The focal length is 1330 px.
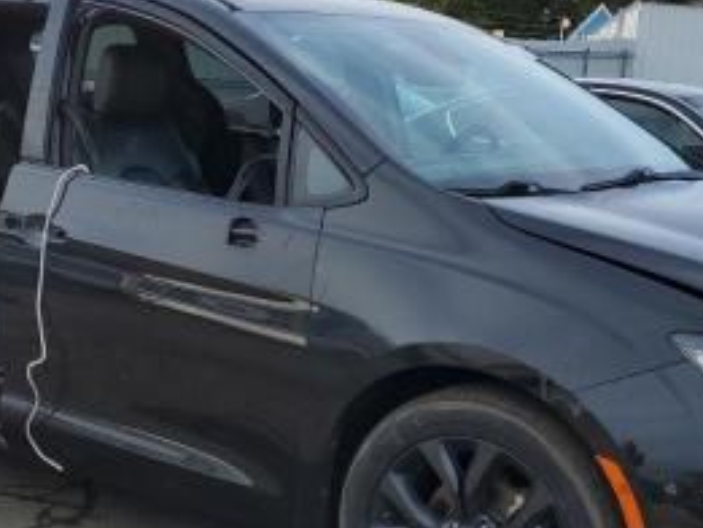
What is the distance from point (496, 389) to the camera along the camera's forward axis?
3.26 metres

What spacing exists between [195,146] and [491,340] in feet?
5.22

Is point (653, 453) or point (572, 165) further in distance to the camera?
point (572, 165)

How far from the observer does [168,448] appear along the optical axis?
12.5ft

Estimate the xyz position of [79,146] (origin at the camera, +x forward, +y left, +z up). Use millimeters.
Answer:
(4111, 836, 358)

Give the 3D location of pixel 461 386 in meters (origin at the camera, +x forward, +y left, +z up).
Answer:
(3.31, -0.27, -0.31)

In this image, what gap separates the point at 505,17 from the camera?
52.7 meters

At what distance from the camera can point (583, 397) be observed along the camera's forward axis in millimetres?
3068

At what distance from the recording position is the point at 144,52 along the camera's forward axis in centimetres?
433

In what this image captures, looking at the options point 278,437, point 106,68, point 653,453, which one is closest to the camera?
point 653,453

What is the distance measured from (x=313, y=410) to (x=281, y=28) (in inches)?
45.9

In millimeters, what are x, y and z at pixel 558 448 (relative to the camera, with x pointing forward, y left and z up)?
(3125, -487, -435)

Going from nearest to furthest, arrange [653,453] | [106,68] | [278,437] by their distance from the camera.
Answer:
[653,453] < [278,437] < [106,68]

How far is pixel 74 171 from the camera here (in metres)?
4.04

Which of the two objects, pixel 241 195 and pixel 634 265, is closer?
pixel 634 265

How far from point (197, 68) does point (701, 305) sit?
2.03m

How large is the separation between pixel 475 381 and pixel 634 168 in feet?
3.89

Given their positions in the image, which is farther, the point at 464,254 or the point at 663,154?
the point at 663,154

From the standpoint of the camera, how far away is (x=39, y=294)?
4026mm

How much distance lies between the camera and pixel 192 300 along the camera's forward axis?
3.71m

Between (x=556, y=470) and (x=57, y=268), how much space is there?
1679 mm

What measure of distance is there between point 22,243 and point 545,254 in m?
1.69

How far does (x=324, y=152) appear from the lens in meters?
3.59
